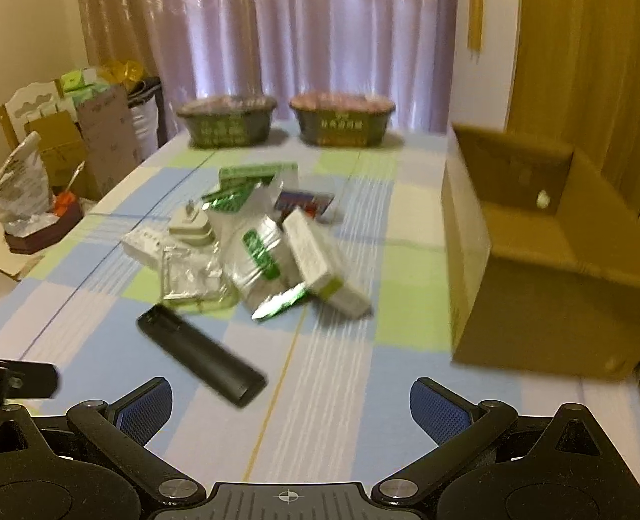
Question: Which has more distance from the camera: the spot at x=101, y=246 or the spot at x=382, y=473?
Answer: the spot at x=101, y=246

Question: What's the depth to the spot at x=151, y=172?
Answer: 26.2 inches

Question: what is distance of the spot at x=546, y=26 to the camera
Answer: 23.4 inches

